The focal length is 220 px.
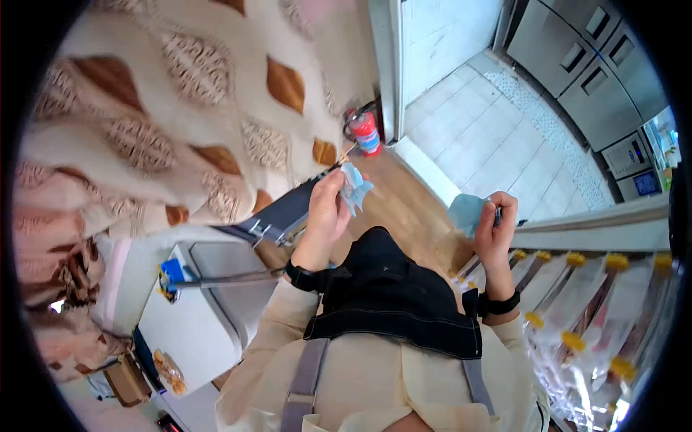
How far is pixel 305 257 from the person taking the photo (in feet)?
1.077

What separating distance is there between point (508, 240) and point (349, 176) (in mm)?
241

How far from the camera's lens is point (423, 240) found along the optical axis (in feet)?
4.125

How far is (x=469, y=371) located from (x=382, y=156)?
1.310 meters

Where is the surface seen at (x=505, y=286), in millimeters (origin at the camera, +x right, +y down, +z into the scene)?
(246, 108, 275)

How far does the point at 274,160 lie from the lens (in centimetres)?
73.3

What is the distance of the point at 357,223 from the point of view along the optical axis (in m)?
1.423

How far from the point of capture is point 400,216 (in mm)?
1311

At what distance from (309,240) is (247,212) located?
1.721ft

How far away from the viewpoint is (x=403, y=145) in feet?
4.540

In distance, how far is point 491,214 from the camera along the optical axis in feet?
0.818

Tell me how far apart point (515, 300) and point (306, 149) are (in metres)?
0.756

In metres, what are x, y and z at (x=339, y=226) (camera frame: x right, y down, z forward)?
(-0.016, 0.013, 0.332)

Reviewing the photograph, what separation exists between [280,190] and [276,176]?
67mm

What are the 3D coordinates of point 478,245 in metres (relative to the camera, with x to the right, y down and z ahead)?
(0.185, 0.039, 0.279)

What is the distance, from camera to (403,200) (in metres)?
1.289

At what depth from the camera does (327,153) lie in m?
0.830
